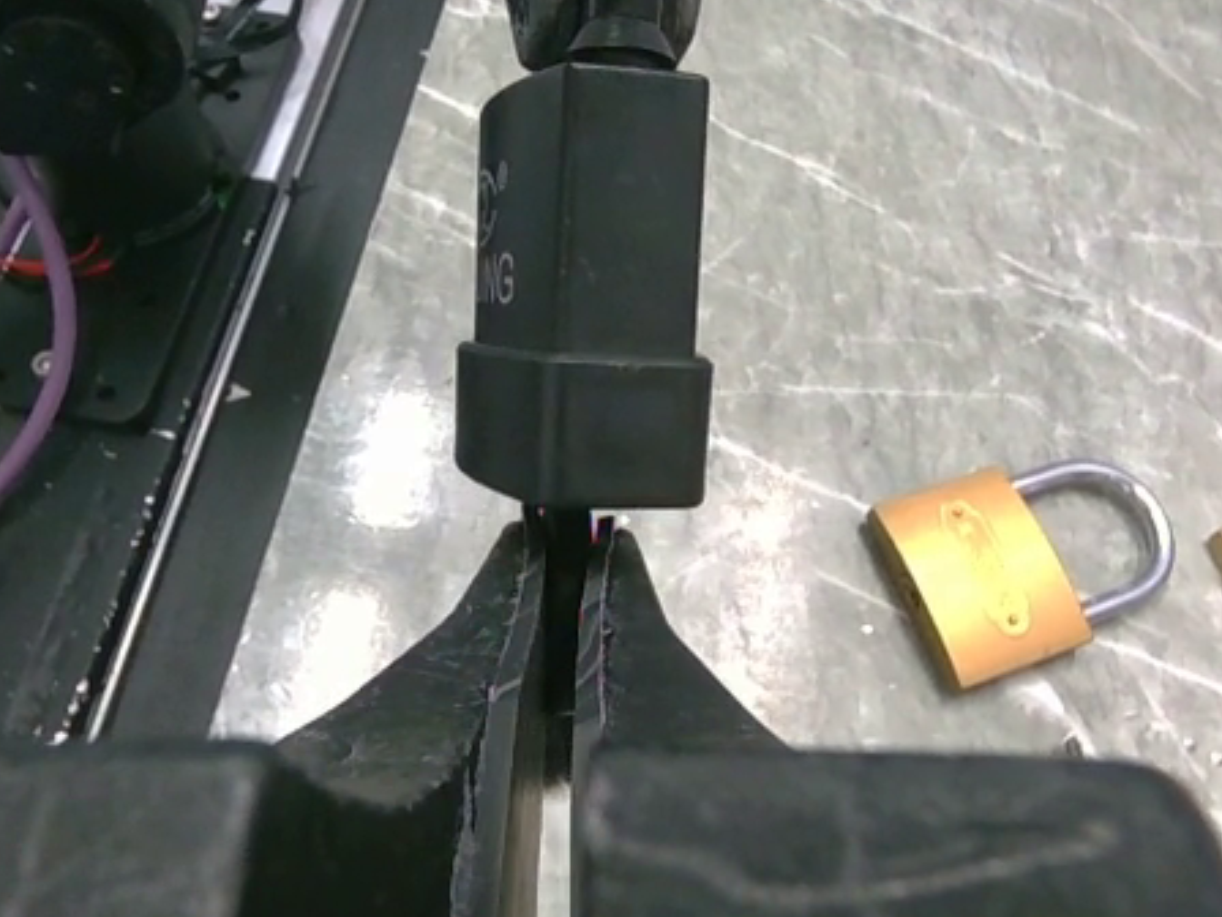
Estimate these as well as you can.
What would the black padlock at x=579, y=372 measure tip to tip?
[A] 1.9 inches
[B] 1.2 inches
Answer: A
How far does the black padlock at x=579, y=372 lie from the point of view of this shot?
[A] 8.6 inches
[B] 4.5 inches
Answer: B
